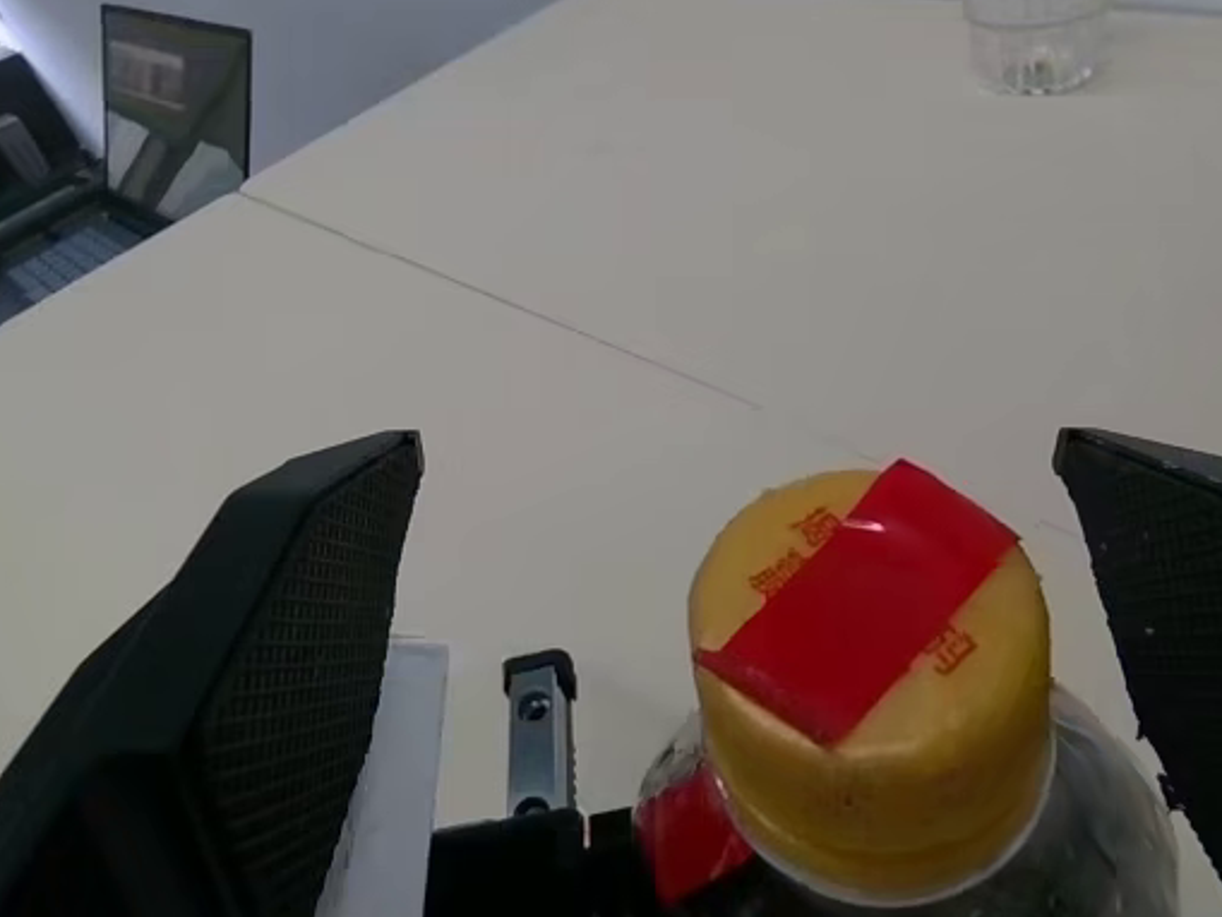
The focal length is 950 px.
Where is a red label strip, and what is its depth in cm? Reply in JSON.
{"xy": [834, 639], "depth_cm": 8.1}
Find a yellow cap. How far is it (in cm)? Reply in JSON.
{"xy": [903, 812], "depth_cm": 7.6}
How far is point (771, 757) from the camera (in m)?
0.077
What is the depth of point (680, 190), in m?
0.521
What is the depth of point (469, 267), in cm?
50.9
